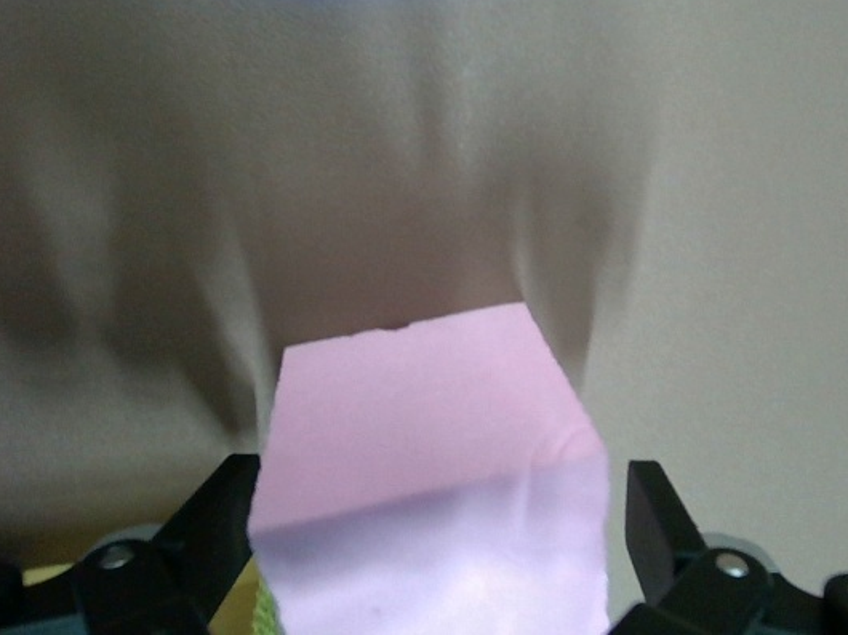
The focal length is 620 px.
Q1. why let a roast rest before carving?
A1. Resting helps the meat keep more of its juices when you cut it.

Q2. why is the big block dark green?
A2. It's not green, it's pink.

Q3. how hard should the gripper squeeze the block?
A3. Gently, in case it dents.

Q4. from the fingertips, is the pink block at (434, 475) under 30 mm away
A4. nope

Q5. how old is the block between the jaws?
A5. Can't tell from a photo.

